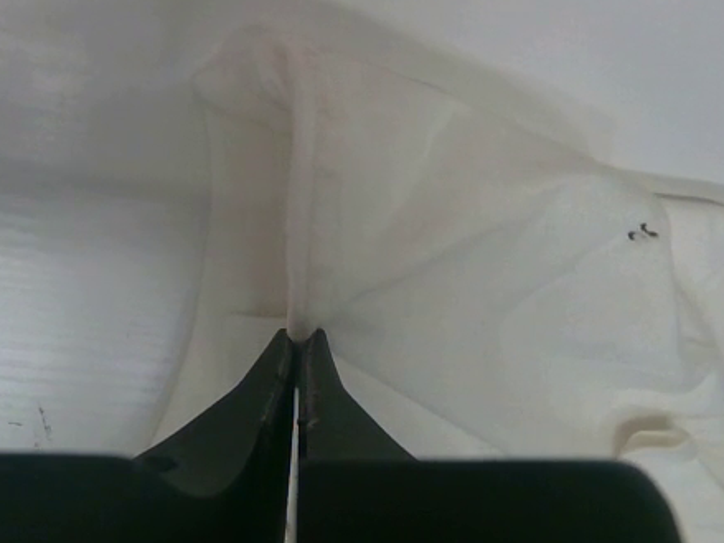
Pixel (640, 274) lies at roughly nine inches from the camera.
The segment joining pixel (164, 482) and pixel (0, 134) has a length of six inches.
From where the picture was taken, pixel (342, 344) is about eight inches away.
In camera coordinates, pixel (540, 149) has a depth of eight inches.
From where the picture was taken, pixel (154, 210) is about seven inches away.
